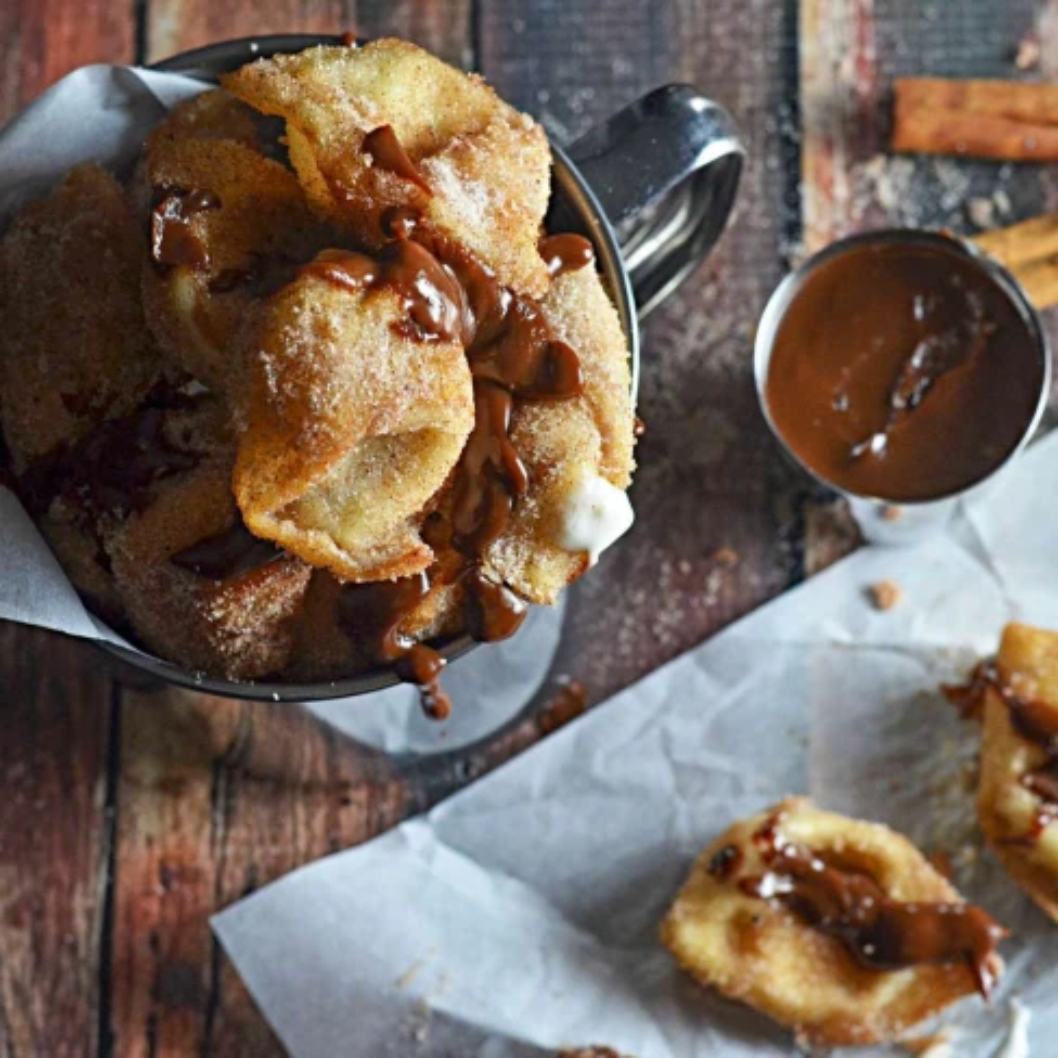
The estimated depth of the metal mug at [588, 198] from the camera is 14.2 inches.
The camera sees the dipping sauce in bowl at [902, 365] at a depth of 17.2 inches.
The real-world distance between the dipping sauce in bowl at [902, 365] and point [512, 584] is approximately 5.0 inches.
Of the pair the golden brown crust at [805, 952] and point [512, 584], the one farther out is the golden brown crust at [805, 952].
